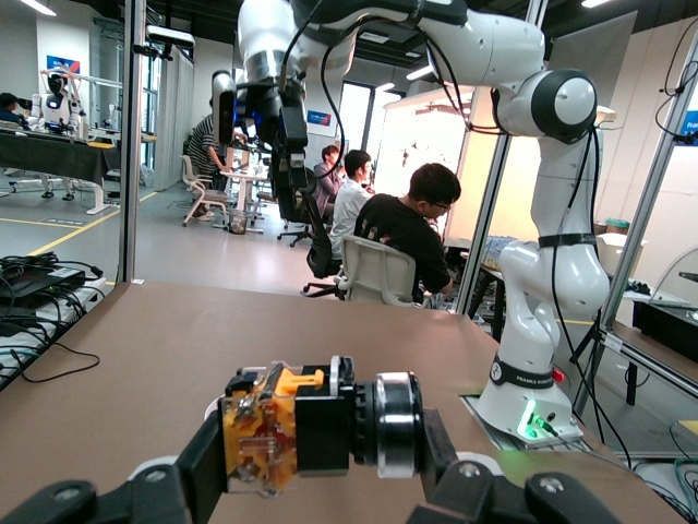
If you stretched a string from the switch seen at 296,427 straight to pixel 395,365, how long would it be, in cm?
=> Roughly 102.1 cm.
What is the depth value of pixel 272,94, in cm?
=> Roughly 61.4 cm.
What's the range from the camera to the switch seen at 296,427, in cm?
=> Roughly 13.8 cm.
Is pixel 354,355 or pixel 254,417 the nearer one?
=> Pixel 254,417.
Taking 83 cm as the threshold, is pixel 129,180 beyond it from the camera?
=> Yes.
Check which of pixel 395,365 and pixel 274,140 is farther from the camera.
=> Pixel 395,365.
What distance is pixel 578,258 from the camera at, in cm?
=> Roughly 76.1 cm.
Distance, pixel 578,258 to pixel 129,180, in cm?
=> Roughly 121.4 cm.
